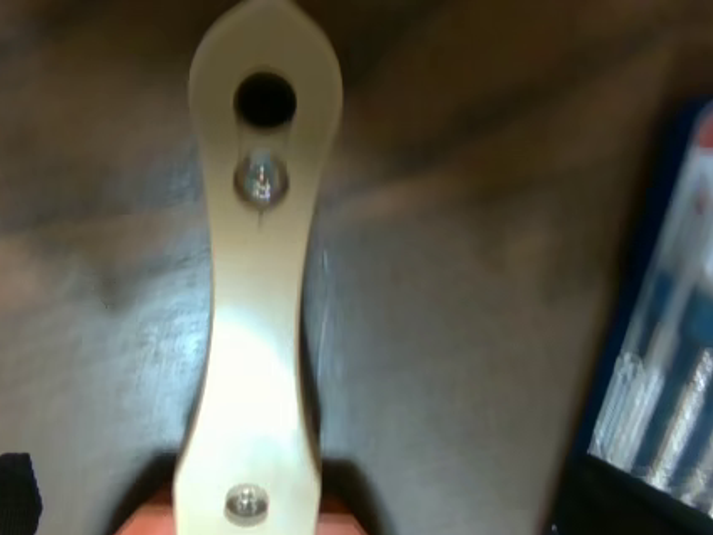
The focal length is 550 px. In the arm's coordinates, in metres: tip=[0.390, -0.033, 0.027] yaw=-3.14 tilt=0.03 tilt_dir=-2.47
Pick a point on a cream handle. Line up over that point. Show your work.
Cream handle: at (247, 475)
Where the gripper would land: (288, 416)
Error right in the image: about -0.009 m
Error up in the image: about -0.015 m
Image right, in the arm's axes = (cos(yaw), sin(yaw)) = (cos(-3.14), sin(-3.14)) = (-1.000, -0.002)
Image up, in the arm's axes = (-sin(yaw), cos(yaw)) = (0.002, -1.000)
Move = error right * image right + error up * image up = -0.009 * (-1.000, -0.002) + (-0.015) * (0.002, -1.000) = (0.009, 0.015) m
New position = tip + move = (0.390, -0.033) + (0.009, 0.015) = (0.399, -0.018) m
Length of the move = sqrt(0.009^2 + 0.015^2) = 0.017 m
Lined up before moving (within 0.02 m)? 0.017 < 0.02, so yes
